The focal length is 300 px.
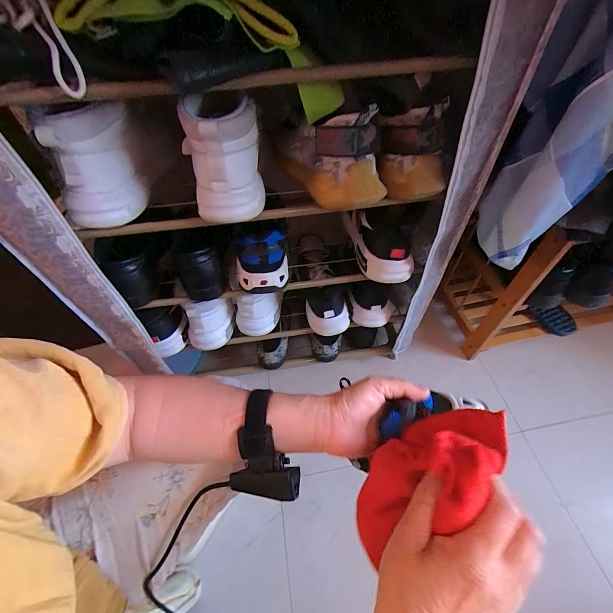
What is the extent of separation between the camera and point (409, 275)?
0.548 meters

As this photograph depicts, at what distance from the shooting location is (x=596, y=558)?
1.932 ft

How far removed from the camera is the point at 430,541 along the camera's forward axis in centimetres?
22.2

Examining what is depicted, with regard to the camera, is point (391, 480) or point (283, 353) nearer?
point (391, 480)

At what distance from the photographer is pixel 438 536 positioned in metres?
0.223

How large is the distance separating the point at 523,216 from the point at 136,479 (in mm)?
600

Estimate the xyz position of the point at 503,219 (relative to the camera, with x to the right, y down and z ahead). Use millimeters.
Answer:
(308, -135, 477)

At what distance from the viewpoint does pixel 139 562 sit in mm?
348

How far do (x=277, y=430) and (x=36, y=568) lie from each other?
195 millimetres

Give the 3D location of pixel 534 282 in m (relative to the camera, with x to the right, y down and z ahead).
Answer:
(0.456, -0.049, 0.610)

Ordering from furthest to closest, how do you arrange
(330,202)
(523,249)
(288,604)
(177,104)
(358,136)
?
(288,604), (523,249), (330,202), (358,136), (177,104)

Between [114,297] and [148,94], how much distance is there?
0.313 meters

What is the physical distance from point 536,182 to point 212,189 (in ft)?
1.397

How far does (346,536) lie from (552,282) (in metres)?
0.666

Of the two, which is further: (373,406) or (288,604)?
(288,604)

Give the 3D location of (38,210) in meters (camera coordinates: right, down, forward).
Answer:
(-0.325, -0.117, 0.369)

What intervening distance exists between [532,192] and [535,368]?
602 millimetres

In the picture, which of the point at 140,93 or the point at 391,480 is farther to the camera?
the point at 140,93

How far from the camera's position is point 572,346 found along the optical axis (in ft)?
2.725

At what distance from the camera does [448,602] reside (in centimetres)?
19.9

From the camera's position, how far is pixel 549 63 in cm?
37.5

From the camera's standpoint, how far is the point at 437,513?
8.94 inches

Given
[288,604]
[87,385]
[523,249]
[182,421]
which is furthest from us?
[288,604]
